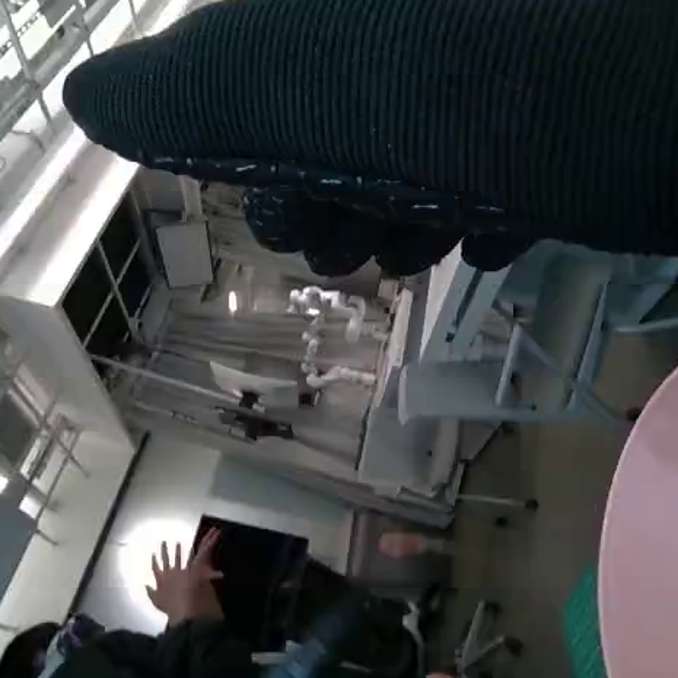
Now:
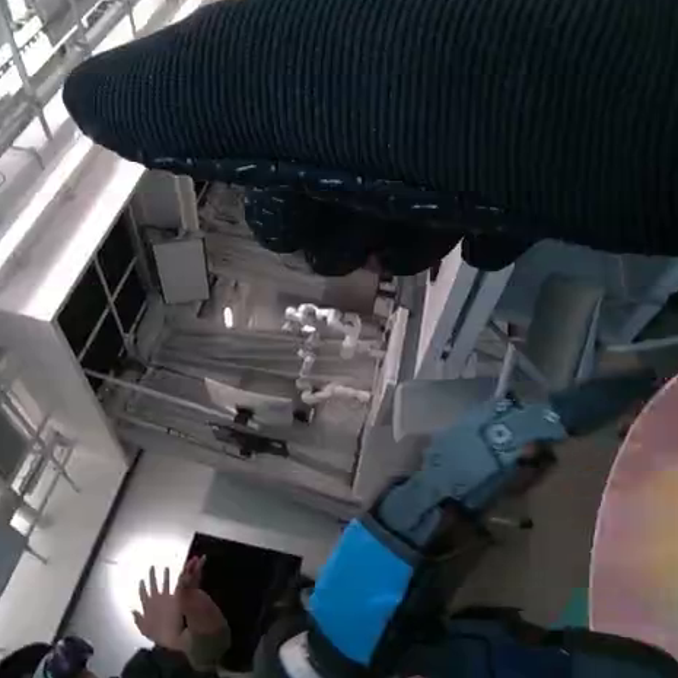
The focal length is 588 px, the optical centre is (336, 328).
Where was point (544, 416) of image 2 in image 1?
moved
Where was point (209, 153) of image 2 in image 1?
on the gripper
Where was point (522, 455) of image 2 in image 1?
moved
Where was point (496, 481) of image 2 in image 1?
moved
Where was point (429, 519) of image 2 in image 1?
moved
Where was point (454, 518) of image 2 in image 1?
moved
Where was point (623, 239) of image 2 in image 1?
on the gripper
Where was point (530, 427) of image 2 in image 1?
moved
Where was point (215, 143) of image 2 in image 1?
on the gripper
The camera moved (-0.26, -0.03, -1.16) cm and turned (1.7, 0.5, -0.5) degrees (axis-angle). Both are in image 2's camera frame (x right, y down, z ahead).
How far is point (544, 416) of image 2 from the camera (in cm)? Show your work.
Same point in image 1: it moved, so can't triangulate
Depth by eye ≈ 20.7 cm
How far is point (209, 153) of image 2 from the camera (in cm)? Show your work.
Same point in image 1: it moves with the camera, so can't triangulate
Depth by eye ≈ 9.7 cm
